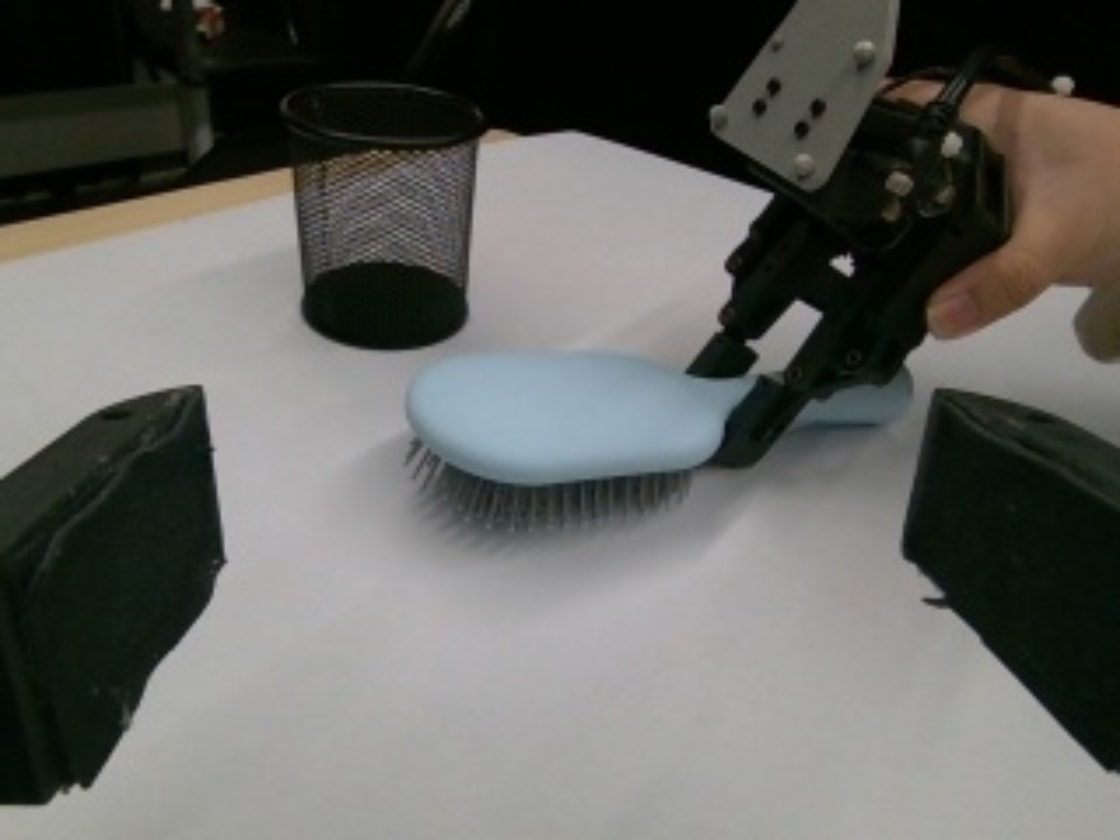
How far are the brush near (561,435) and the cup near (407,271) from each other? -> around 0.127 meters
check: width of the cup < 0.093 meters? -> yes
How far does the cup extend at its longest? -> around 0.128 meters
